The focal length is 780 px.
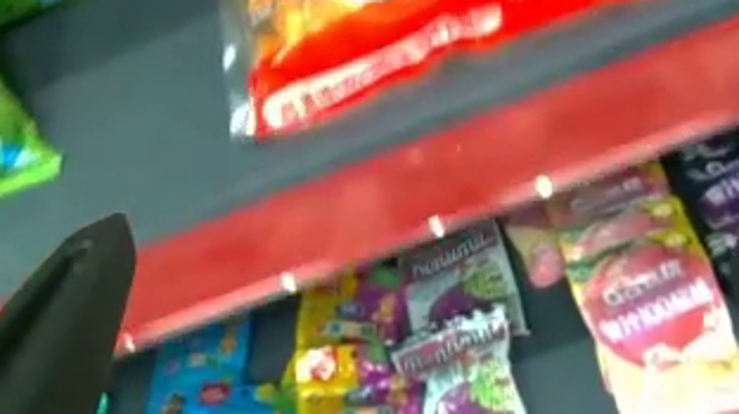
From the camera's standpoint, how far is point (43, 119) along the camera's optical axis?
0.418m

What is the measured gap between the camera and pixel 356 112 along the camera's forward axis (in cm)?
33.2

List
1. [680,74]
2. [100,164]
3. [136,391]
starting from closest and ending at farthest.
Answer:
[680,74] < [100,164] < [136,391]

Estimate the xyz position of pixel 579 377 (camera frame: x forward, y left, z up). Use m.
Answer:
(0.665, -0.181, -0.149)

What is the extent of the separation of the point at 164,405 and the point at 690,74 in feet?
2.014

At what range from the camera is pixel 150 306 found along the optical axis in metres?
0.337

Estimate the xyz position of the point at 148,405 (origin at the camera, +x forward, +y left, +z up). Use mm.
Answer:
(792, 227, -206)

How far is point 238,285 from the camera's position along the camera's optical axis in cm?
33.3

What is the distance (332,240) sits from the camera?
1.066ft

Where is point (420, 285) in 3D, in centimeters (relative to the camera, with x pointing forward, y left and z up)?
(76.3, -4.9, -7.9)

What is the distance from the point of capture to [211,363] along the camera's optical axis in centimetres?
77.5

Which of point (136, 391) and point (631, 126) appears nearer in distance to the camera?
point (631, 126)

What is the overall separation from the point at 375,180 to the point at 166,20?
182 mm

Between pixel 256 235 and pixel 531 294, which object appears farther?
pixel 531 294

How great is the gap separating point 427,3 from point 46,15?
273mm

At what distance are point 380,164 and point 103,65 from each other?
7.62 inches

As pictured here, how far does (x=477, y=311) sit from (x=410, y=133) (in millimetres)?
412

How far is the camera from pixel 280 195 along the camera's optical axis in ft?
1.048

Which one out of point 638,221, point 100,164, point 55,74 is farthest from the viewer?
point 638,221

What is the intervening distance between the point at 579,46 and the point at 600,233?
418mm

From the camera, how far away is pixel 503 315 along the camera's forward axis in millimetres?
681

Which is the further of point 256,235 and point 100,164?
point 100,164

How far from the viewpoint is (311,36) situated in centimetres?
32.8
